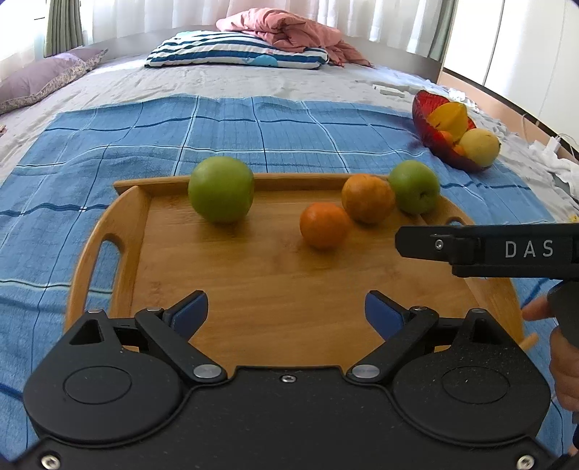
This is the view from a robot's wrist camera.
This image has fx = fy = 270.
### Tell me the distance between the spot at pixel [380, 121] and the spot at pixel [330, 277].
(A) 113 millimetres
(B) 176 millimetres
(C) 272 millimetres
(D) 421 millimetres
D

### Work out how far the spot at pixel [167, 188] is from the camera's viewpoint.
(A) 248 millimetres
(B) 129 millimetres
A

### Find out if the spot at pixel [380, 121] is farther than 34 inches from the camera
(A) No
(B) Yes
A

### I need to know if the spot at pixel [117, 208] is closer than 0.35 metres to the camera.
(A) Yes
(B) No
A

